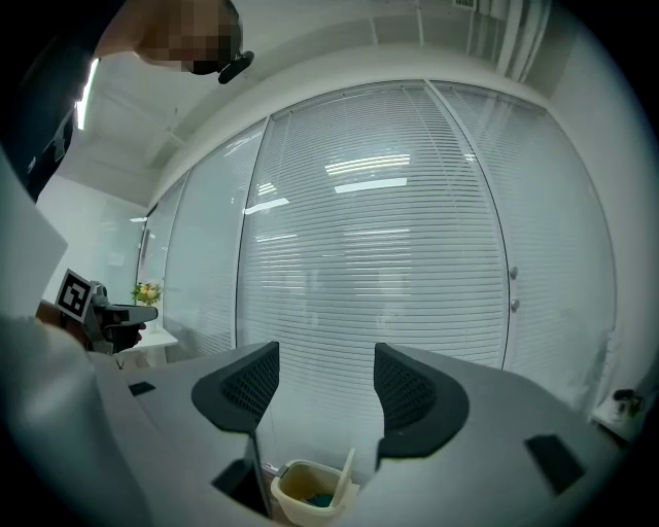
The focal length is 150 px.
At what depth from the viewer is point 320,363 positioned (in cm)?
47.9

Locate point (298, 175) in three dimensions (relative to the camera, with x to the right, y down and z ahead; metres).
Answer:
(-0.137, -0.369, 0.601)

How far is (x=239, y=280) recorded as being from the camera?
625 mm

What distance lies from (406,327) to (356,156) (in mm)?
624

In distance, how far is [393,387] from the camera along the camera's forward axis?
0.244 ft

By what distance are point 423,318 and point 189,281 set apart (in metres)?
1.184

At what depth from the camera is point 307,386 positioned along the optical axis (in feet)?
1.591

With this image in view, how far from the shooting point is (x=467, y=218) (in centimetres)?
38.4

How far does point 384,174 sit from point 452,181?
238 millimetres

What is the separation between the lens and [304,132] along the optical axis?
2.089 feet

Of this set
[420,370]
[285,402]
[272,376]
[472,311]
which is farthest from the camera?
[285,402]

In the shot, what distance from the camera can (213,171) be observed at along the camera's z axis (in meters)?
0.839

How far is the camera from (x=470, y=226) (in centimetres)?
37.9

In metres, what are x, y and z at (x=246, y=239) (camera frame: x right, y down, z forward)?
(-0.372, -0.103, 0.638)

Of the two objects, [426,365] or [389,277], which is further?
[389,277]

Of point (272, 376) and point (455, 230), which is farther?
point (455, 230)

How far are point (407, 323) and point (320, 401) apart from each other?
430 millimetres
